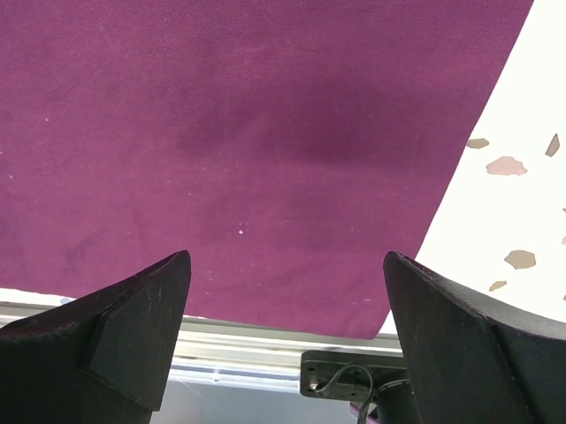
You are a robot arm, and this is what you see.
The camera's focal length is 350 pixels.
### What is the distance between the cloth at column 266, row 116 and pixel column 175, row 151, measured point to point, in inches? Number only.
2.1

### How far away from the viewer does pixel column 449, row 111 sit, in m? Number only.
0.157

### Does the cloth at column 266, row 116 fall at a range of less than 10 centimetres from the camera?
No

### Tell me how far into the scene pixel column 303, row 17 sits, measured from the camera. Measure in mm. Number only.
139

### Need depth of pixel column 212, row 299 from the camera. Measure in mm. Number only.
260

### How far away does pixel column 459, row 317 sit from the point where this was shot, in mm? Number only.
84

